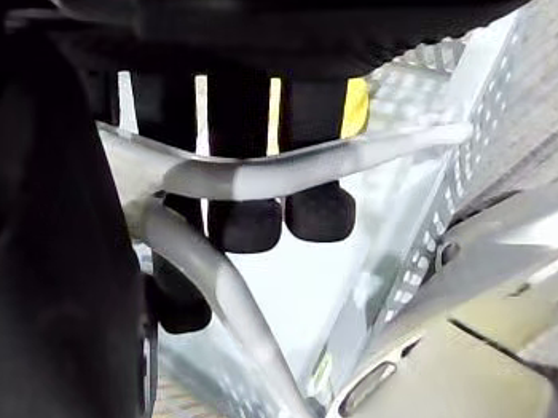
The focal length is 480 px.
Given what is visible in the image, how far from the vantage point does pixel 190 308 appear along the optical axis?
0.11 m

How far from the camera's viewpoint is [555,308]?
0.548 feet

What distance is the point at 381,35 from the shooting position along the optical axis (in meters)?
0.06

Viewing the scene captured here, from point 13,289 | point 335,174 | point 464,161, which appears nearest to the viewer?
point 13,289

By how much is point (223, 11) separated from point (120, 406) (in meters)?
0.06

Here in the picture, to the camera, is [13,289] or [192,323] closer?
[13,289]

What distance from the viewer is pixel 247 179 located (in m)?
0.10

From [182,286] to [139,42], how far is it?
60 mm

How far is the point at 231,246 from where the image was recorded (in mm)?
116

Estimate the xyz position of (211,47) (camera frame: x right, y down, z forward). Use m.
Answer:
(-0.009, -0.021, 0.060)

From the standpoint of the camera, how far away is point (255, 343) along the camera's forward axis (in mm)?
114

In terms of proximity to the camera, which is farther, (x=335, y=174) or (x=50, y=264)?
(x=335, y=174)

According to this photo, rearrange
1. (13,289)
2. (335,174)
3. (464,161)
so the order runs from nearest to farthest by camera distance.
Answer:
1. (13,289)
2. (335,174)
3. (464,161)

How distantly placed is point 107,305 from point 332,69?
47 millimetres

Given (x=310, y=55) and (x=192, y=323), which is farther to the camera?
(x=192, y=323)

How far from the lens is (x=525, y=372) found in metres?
0.15

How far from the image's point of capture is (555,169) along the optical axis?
59.7 centimetres

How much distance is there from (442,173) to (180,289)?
14.8 cm

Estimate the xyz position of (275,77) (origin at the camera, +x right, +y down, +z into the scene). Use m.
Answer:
(-0.001, -0.024, 0.085)

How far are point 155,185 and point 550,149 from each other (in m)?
0.62

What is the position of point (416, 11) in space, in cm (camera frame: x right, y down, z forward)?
(1.7, -2.5, 5.9)

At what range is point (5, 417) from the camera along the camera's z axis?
2.39 inches
